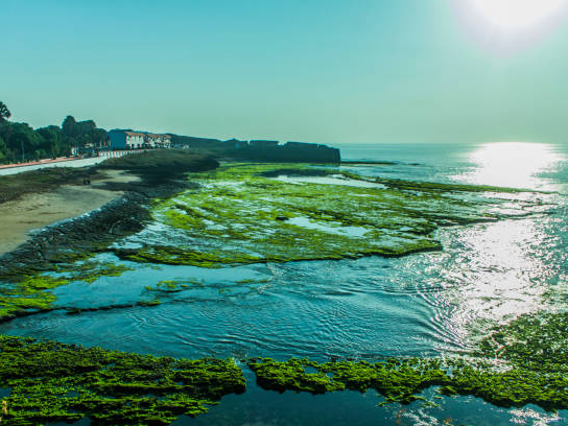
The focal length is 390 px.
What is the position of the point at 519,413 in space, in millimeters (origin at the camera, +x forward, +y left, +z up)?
(10021, -5957, -5088)

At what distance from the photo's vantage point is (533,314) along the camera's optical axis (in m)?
15.5

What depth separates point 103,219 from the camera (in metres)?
30.0

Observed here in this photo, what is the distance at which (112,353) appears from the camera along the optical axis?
11.8 m

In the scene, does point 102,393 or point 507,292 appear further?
point 507,292

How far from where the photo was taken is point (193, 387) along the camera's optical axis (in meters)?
10.4

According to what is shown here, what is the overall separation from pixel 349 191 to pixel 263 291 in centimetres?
3773

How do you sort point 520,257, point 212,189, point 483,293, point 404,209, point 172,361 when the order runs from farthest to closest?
point 212,189 > point 404,209 > point 520,257 > point 483,293 > point 172,361

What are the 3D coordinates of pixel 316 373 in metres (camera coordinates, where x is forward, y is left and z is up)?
(11.53, -0.96, -4.71)

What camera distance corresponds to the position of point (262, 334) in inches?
536

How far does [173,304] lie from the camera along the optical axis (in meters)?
15.9

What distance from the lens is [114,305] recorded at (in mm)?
15476

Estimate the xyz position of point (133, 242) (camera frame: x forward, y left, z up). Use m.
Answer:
(24.65, 9.58, -1.89)

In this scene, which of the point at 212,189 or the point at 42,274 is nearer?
the point at 42,274

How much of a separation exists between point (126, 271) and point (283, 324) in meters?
9.32

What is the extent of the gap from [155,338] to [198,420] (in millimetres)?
4364

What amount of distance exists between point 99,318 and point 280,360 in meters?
7.08

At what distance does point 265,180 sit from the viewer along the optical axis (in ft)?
229

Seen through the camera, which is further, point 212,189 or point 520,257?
point 212,189

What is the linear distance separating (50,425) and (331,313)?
32.0ft

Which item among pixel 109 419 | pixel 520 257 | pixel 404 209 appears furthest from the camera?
pixel 404 209

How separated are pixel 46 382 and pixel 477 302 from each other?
1590cm

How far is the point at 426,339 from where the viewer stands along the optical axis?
13.6 m
